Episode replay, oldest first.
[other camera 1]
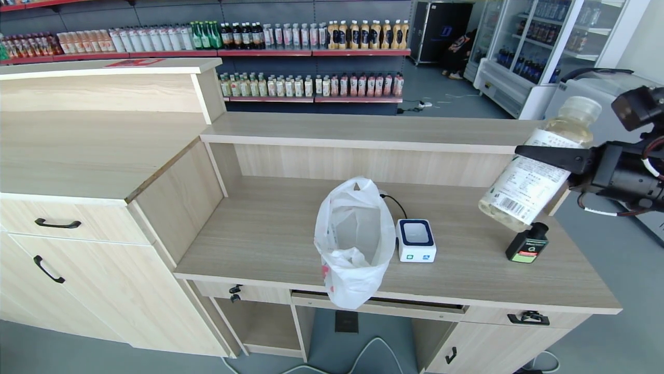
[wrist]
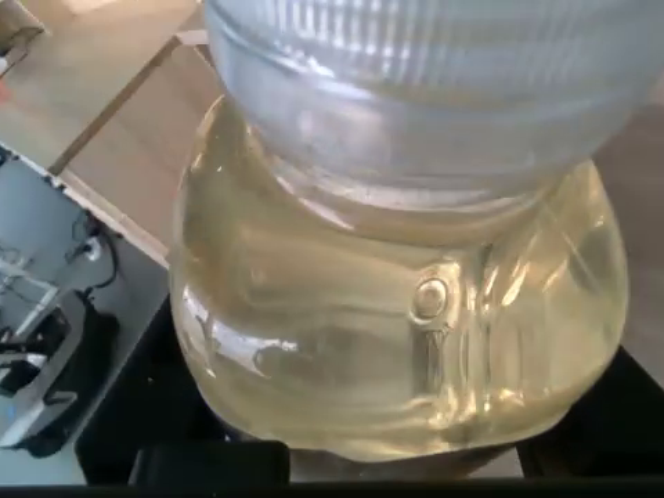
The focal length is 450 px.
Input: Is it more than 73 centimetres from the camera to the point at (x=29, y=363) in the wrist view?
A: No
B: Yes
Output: B: Yes
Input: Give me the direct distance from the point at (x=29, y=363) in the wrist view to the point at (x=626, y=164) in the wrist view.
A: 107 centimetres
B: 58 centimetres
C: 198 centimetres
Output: C: 198 centimetres
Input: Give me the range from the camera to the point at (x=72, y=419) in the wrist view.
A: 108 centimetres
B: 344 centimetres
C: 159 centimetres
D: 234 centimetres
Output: C: 159 centimetres
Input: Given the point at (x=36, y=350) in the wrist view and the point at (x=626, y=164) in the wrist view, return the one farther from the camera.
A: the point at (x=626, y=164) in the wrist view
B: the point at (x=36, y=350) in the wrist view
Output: B: the point at (x=36, y=350) in the wrist view
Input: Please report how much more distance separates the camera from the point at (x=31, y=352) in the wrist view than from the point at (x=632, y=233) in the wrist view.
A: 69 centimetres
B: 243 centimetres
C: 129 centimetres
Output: C: 129 centimetres
